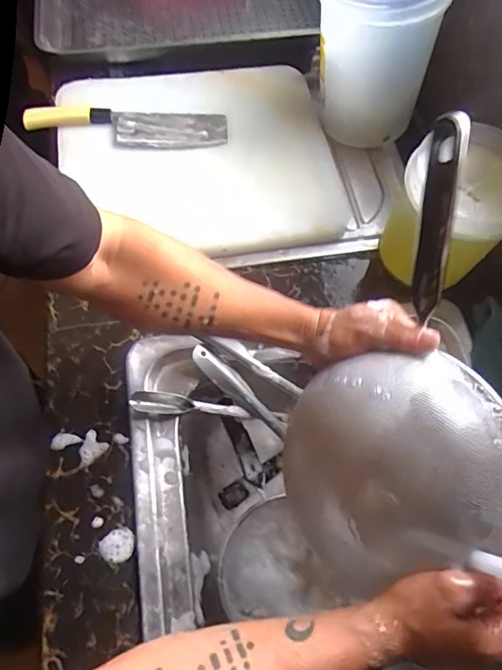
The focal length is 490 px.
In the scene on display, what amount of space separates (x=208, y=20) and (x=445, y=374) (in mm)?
800

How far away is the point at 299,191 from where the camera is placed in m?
0.700

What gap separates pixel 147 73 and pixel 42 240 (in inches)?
22.50

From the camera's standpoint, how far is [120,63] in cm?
80.2

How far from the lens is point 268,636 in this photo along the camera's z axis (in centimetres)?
35.9

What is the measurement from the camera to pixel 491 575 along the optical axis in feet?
1.155

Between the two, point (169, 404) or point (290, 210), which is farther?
point (290, 210)

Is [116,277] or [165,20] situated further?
[165,20]

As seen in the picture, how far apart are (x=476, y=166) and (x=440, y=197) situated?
0.744ft

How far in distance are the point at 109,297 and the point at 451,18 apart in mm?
589

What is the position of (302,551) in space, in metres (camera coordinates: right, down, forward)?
(0.070, 0.296, 0.670)

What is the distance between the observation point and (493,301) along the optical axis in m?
0.614

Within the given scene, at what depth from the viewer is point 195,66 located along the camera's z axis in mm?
799

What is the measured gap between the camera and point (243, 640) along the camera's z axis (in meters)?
0.354

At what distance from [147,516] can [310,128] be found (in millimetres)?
595

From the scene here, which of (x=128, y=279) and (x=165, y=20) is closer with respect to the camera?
(x=128, y=279)

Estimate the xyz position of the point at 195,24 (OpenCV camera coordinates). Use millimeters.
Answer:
(-99, -554, 874)

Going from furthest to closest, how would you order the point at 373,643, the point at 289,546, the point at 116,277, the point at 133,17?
the point at 133,17 → the point at 289,546 → the point at 116,277 → the point at 373,643

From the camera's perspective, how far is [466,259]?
1.819 feet

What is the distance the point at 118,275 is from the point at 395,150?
528 millimetres

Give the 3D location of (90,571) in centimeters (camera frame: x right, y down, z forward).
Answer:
(-16.6, 24.5, 50.8)

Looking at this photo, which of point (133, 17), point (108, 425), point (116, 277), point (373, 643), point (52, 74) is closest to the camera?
point (373, 643)

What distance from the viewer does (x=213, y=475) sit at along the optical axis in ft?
2.343
